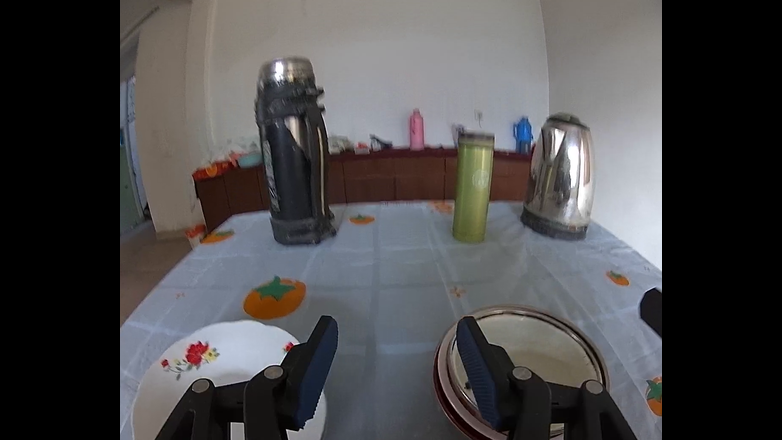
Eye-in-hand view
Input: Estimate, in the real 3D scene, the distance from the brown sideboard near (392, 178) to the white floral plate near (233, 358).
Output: roughly 6.6 feet
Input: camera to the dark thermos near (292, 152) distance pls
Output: roughly 1.3 feet
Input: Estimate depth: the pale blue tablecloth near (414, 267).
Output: roughly 1.2 feet
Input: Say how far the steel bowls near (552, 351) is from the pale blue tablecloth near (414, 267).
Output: roughly 0.8 feet
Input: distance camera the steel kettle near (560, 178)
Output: roughly 1.4 feet
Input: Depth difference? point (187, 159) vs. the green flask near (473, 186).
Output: roughly 6.4 feet
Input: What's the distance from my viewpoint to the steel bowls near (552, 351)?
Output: roughly 0.5 feet
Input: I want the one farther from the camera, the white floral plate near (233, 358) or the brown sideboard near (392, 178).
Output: the brown sideboard
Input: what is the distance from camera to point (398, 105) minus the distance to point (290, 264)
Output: roughly 6.2 feet
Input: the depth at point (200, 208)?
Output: roughly 7.6 feet
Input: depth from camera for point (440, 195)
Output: roughly 7.1 feet
